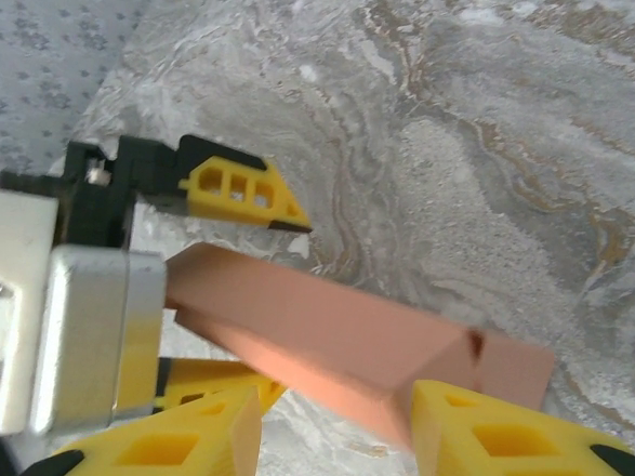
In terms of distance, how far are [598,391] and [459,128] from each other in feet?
0.588

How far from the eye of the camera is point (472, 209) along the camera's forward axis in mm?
259

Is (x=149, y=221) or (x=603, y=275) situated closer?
(x=603, y=275)

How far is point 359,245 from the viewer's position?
294 millimetres

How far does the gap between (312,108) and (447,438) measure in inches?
13.63

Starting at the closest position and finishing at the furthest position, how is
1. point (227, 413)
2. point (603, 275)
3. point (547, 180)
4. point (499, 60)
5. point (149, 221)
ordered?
point (227, 413) < point (603, 275) < point (547, 180) < point (499, 60) < point (149, 221)

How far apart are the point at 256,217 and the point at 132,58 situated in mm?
589

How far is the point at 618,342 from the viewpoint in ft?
0.634

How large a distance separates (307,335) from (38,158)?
0.696 m

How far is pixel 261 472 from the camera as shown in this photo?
10.52 inches

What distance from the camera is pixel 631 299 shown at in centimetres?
19.7

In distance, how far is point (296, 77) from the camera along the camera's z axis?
40.8cm

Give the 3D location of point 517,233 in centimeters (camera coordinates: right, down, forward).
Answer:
(11.5, -0.3, 23.9)

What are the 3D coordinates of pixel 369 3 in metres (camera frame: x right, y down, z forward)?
(0.049, -0.219, 0.393)

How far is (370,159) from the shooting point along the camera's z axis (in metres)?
0.319

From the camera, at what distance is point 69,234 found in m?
0.143

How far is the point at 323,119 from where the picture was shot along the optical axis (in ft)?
1.197

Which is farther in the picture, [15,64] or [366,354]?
[15,64]

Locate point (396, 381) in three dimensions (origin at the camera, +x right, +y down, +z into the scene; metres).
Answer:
(0.022, 0.040, 0.116)

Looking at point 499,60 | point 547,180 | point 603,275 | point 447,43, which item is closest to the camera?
point 603,275

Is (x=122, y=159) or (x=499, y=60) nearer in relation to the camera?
(x=122, y=159)

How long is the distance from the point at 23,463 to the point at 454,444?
0.490m

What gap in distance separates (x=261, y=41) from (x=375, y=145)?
233mm
